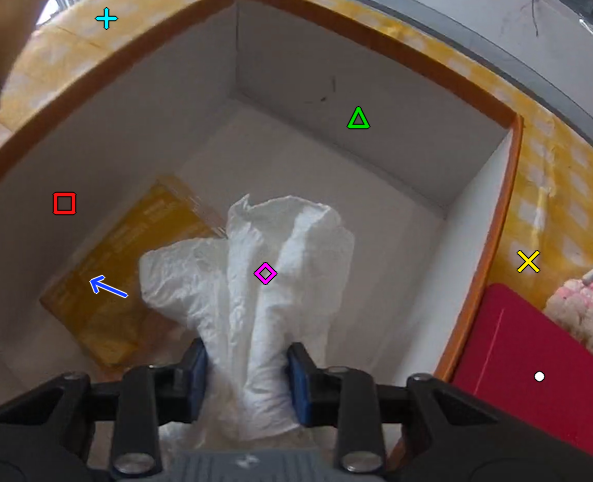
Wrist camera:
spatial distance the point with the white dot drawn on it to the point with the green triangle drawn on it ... 21 centimetres
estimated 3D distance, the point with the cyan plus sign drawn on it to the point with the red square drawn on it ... 31 centimetres
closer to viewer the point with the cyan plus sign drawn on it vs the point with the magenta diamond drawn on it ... the point with the magenta diamond drawn on it
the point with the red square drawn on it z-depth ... 20 centimetres
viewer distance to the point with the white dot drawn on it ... 12 centimetres
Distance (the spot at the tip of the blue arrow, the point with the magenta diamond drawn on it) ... 11 centimetres
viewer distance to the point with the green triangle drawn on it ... 27 centimetres
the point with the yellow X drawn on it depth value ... 28 centimetres
